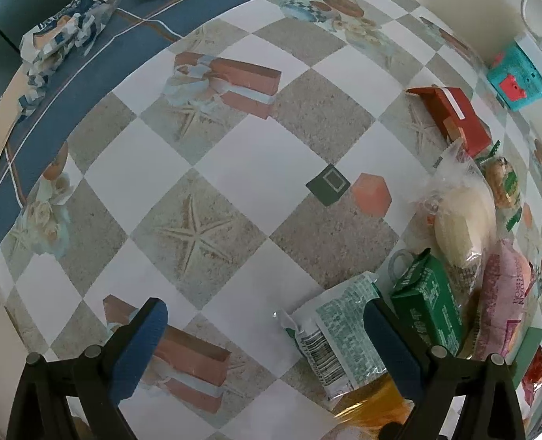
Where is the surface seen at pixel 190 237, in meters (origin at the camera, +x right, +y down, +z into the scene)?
(-0.048, 0.010, 0.139)

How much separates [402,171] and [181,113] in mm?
164

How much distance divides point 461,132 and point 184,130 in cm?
21.4

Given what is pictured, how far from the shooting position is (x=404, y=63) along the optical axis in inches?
6.99

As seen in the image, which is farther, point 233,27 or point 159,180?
point 233,27

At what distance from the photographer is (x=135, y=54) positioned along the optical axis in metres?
0.16

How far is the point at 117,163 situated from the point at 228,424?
0.20 metres

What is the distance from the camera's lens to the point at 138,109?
5.91 inches

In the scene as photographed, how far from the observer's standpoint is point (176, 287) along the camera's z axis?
0.13 meters

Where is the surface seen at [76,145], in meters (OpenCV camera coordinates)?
(-0.156, -0.063, 0.142)

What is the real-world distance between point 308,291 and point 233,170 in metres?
0.09

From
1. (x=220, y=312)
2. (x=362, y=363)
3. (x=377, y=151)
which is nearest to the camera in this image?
(x=362, y=363)

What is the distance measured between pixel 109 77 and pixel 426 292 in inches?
11.27

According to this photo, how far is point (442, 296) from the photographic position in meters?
0.11

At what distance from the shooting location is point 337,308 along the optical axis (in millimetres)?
114

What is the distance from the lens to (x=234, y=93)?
15.6 cm

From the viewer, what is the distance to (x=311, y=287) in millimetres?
139

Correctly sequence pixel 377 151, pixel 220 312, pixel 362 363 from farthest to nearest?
pixel 377 151
pixel 220 312
pixel 362 363

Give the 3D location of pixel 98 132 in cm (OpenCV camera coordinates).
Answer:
(-13.4, -7.1, 14.5)

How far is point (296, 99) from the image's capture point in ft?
0.52

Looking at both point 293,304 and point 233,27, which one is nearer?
point 293,304

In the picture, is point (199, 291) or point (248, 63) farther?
point (248, 63)

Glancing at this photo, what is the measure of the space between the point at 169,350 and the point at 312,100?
0.20m
